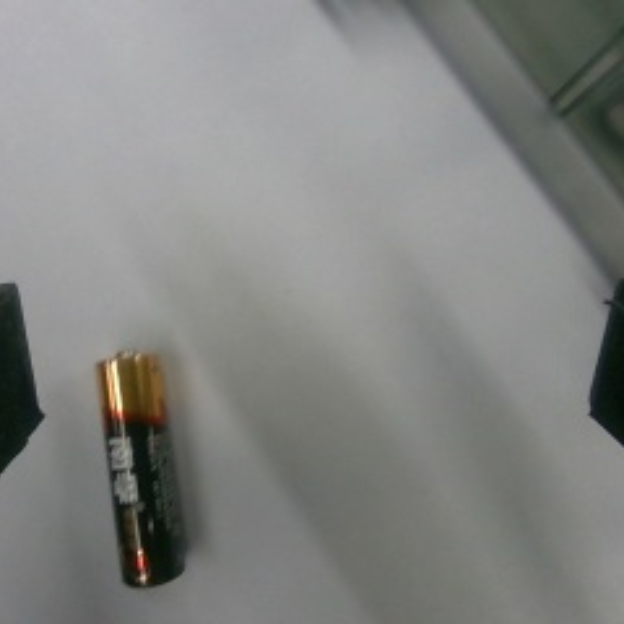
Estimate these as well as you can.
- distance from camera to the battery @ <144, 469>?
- The camera is 12 cm from the battery @ <144, 469>.
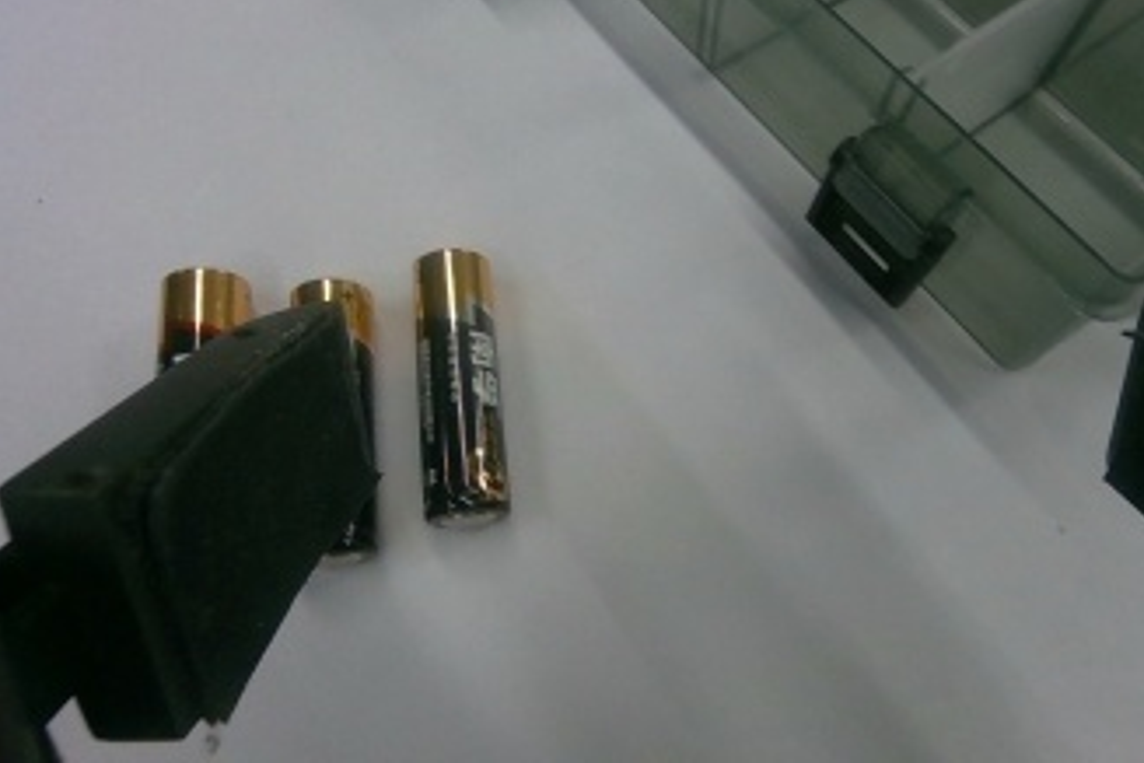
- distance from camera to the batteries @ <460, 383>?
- The camera is 13 cm from the batteries @ <460, 383>.
